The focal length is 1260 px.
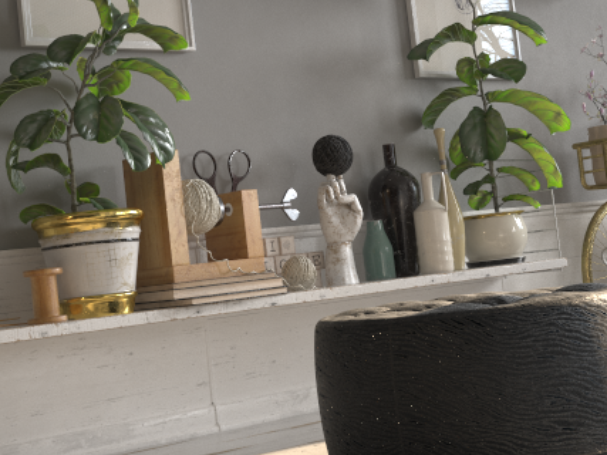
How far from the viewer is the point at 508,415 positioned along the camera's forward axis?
2502mm

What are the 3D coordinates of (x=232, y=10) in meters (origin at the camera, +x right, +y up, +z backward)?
(-0.23, 0.70, -4.02)

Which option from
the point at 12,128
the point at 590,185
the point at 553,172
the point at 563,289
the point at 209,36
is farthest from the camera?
the point at 590,185

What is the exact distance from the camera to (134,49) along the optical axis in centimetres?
374

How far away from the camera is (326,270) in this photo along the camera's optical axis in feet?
13.0

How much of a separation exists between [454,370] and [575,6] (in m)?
3.04

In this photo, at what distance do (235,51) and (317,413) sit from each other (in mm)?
1178

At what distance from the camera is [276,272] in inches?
154

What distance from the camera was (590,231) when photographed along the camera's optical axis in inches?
188

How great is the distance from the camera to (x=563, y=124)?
178 inches

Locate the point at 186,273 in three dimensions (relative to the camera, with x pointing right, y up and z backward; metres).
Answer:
(-0.32, -0.13, -3.49)

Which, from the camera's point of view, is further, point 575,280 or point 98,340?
point 575,280

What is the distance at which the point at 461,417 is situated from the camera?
251 centimetres

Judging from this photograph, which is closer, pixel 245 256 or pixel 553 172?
pixel 245 256

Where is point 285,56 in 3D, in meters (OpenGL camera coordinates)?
(-0.06, 0.57, -4.14)

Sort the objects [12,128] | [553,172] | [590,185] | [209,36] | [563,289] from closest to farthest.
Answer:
1. [563,289]
2. [12,128]
3. [209,36]
4. [553,172]
5. [590,185]

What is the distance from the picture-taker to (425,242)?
4.11m

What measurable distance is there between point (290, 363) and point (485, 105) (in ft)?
3.88

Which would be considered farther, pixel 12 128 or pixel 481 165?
pixel 481 165

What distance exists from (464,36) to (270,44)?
0.75 meters

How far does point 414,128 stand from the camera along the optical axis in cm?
450

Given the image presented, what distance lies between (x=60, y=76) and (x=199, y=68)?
50 cm

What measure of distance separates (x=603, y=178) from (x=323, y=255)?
1.44 meters
